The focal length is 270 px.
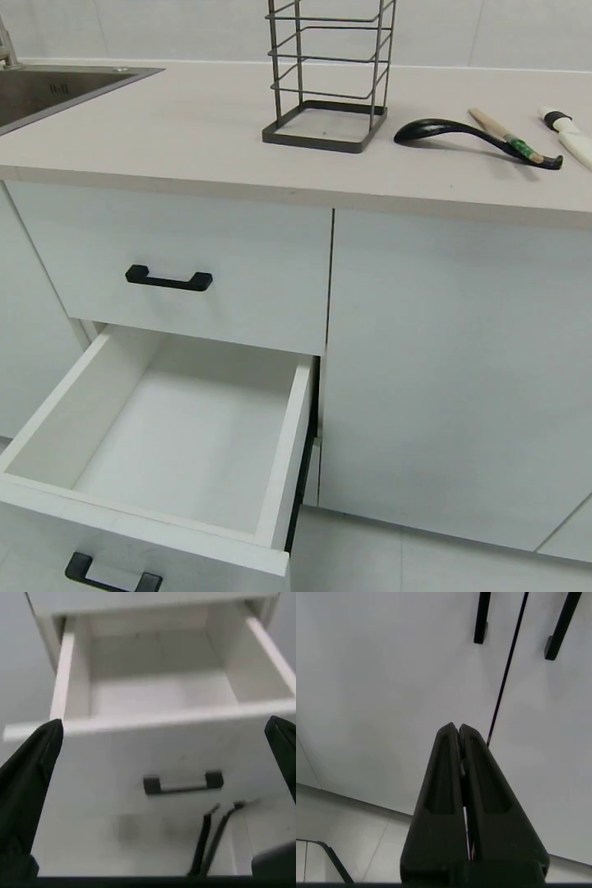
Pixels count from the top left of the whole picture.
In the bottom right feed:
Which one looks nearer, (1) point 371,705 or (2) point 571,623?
(2) point 571,623

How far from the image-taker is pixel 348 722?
18.91 inches

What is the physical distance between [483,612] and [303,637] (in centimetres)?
26.5

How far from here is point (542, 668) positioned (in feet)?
1.068

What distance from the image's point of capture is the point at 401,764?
525 mm

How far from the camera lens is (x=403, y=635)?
0.337 meters

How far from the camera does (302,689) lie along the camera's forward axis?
0.452 metres

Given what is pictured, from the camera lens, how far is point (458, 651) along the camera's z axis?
13.15 inches

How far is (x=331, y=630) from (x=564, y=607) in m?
0.287

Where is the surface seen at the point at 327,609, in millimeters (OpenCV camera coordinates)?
(-152, -168, 338)

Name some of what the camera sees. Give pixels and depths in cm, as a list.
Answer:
- floor [327,810]: 77.5 cm

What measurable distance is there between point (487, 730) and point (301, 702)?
1.103 feet

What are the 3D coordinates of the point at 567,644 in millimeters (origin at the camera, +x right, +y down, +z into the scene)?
(138, -107, 299)

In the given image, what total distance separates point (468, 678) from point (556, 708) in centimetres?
12.5

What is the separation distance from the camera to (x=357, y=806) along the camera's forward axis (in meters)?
0.789

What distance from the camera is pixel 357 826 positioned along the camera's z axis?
74.9 cm

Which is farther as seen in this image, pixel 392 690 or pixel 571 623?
pixel 392 690
